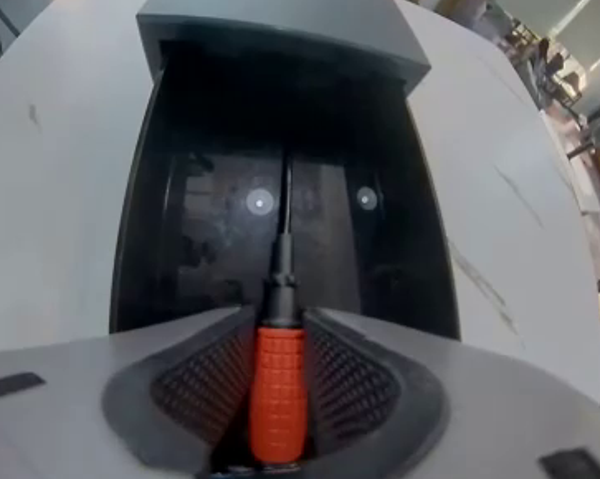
Question: Which is closer to the camera if you compare the point at (58, 235) and the point at (490, 94)?
Answer: the point at (58, 235)

Question: What's the distance to the screwdriver located at (278, 377) from the camera position?
Answer: 10.0 cm

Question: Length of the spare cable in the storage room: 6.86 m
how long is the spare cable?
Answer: 6.86 m

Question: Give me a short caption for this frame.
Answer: Gripper holding a screwdriver over an open drawer

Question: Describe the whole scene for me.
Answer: A gripper is holding a tool with a red-orange handle and a thin dark shaft, pointed into an open black drawer or box. The drawer has a grey front and sits on a white surface with faint grey veining. Some blurry clutter is visible in the background at the upper right.

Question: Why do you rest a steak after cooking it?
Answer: Resting helps the meat hold on to its juices when you cut it.

Question: Depth estimate for the point at (78, 194), please.
Answer: 11.3 cm

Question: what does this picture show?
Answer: It shows a gripper holding a red-handled screwdriver over an open dark drawer on a white marbled surface.

